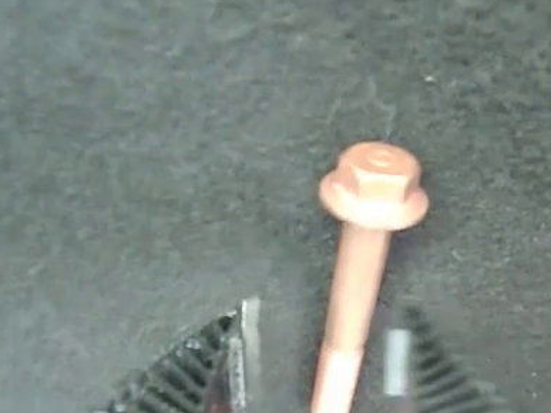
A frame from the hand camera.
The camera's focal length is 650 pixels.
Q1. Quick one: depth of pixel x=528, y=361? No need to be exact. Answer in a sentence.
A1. Judging by eye, pixel x=528, y=361 is 0.14 m from the camera.

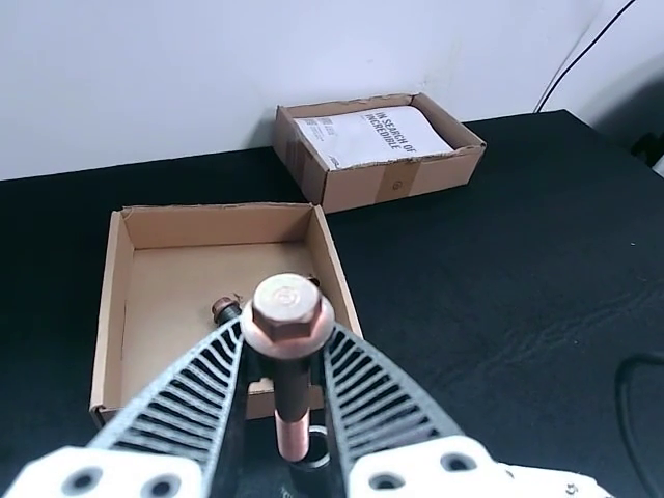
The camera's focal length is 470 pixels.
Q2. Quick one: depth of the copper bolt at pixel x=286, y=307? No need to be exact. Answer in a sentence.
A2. Judging by eye, the copper bolt at pixel x=286, y=307 is 0.11 m from the camera.

